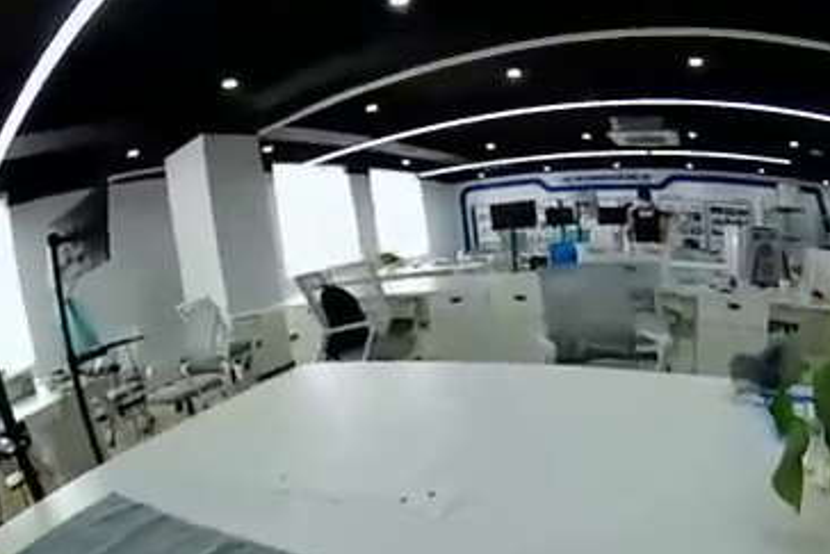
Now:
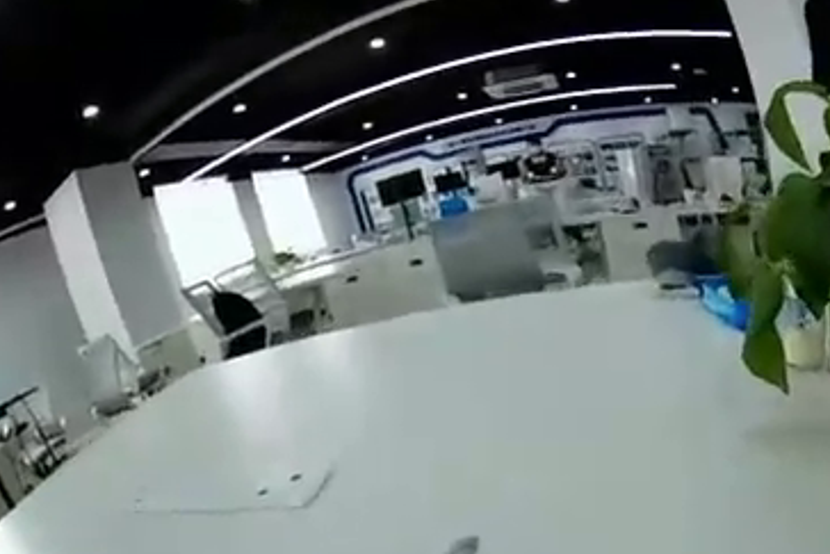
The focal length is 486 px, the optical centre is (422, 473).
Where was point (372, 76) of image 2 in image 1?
[504, 102]
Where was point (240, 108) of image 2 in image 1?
[372, 107]
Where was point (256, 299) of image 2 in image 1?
[362, 299]
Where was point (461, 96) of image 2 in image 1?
[585, 136]
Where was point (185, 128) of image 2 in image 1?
[316, 116]
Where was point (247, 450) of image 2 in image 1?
[381, 460]
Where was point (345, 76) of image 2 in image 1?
[478, 97]
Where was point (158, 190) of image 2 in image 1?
[277, 168]
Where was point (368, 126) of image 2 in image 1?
[490, 147]
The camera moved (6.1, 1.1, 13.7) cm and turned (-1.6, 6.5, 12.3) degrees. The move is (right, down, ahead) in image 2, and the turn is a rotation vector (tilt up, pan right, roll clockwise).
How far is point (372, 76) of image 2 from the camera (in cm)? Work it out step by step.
Match in image 1: (504, 102)
Lens distortion: too large to triangulate
Depth by eye: about 388.9 cm
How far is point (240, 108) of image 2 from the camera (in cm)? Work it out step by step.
Match in image 1: (372, 107)
Lens distortion: too large to triangulate
Depth by eye: about 371.7 cm
